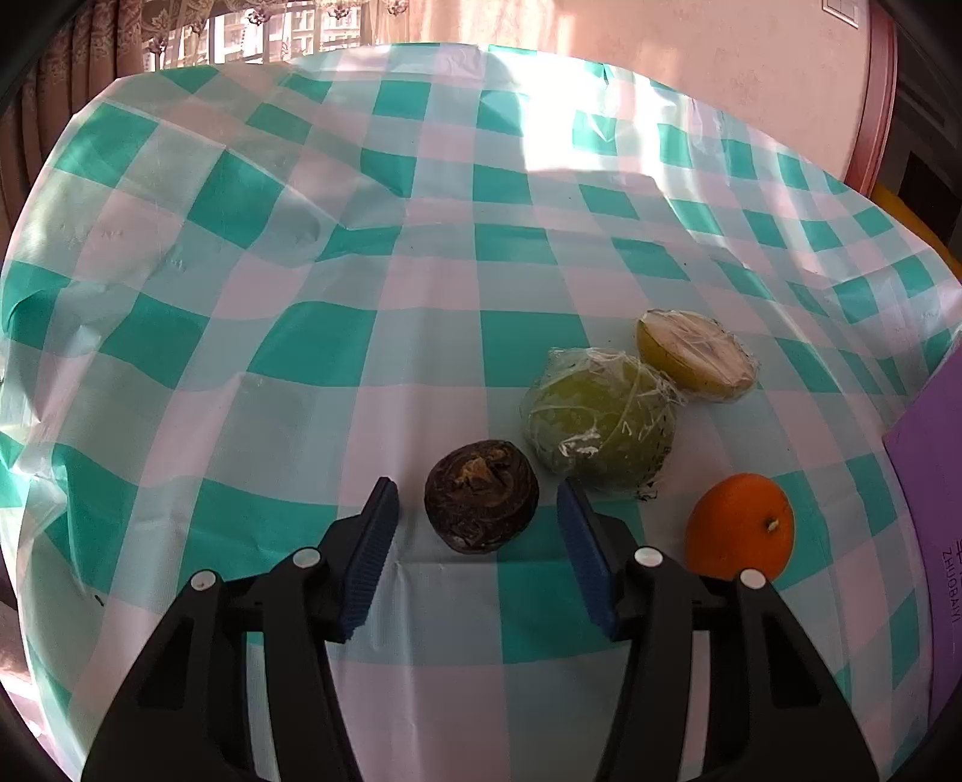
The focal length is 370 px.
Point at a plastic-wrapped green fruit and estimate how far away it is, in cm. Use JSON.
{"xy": [602, 421], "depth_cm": 11.8}
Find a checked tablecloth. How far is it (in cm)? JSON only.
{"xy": [301, 337], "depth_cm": 17.2}
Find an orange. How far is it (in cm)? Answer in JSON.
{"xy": [740, 527], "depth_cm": 9.0}
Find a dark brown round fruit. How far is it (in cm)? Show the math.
Pixel: (481, 495)
Opposite edges: (433, 528), (530, 464)
Size in pixels = √((530 - 433)² + (528 - 464)²) = 116 px
Real size ≈ 3.7 cm
Distance = focal length · real size / size in pixels = 370 · 3.7 / 116 = 11.8 cm
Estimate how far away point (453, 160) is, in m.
0.314
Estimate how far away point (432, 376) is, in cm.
16.5
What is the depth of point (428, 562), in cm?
11.2
